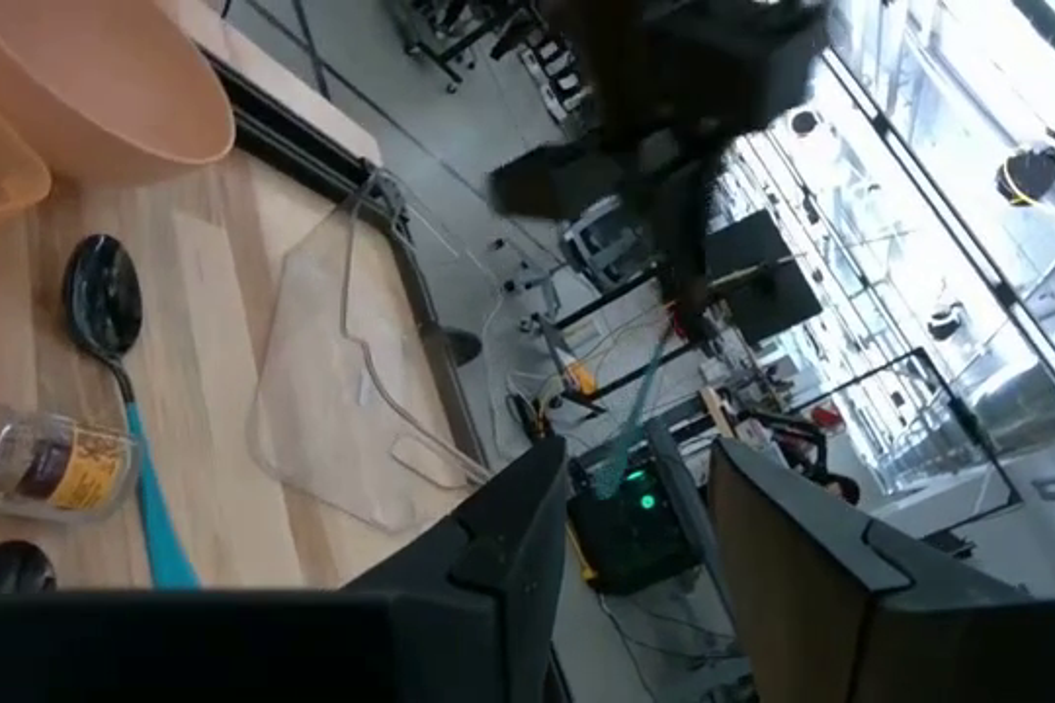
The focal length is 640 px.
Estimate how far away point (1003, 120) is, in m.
3.499
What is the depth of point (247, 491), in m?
0.373
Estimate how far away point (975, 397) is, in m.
3.702
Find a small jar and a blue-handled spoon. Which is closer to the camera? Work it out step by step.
Small jar: pixel (43, 467), depth ≈ 24.9 cm
Blue-handled spoon: pixel (100, 276), depth ≈ 32.6 cm
Depths: 24.9 < 32.6
Closer: small jar
